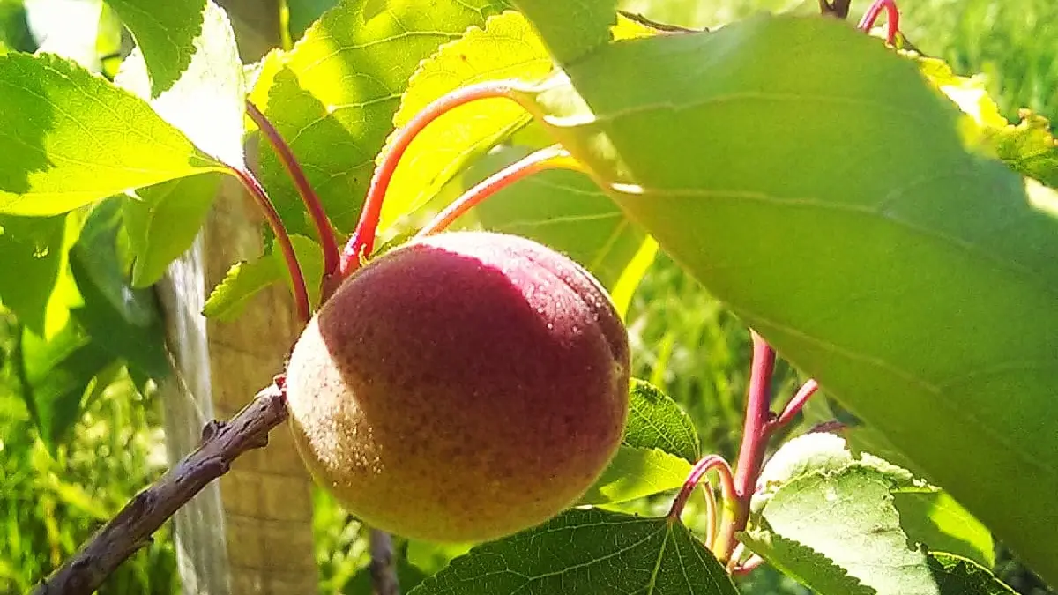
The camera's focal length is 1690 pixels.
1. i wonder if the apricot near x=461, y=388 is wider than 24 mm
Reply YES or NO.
YES
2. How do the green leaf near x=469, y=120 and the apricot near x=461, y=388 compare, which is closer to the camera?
apricot
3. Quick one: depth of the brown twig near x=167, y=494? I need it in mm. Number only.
231
